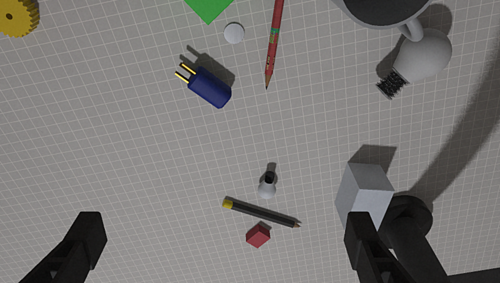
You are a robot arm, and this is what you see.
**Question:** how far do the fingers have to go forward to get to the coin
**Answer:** around 27.7 cm

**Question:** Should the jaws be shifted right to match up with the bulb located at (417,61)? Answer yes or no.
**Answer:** yes

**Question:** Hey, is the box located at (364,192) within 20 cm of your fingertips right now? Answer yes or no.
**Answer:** no

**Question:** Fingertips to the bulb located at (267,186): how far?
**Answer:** around 33.0 cm

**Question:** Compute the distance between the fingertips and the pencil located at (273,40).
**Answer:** around 27.5 cm

